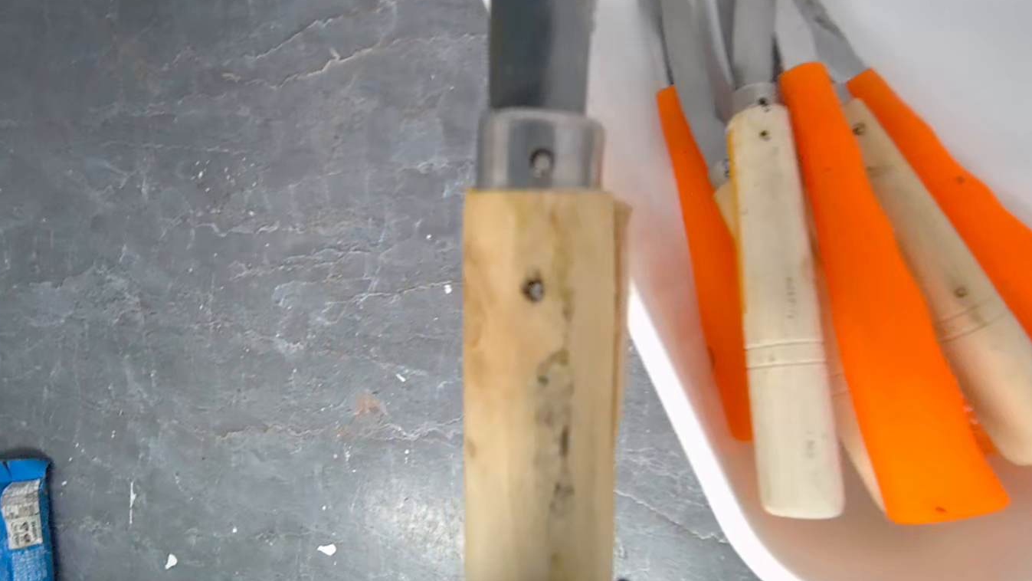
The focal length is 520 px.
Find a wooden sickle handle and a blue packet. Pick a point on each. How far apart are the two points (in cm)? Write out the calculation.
Wooden sickle handle: at (544, 241), depth: about 6.2 cm
Blue packet: at (8, 494), depth: about 33.7 cm
Difference across the image: about 36.7 cm
Depth difference = 33.7 - 6.2 = 27.5 cm
Total distance = sqrt(difference across the image^2 + depth difference^2) = sqrt(36.7^2 + 27.5^2) = 45.9 cm
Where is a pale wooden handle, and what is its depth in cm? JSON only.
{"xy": [1029, 417], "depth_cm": 16.3}
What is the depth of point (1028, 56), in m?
0.195
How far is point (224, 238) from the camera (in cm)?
30.1
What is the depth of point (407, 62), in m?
0.266
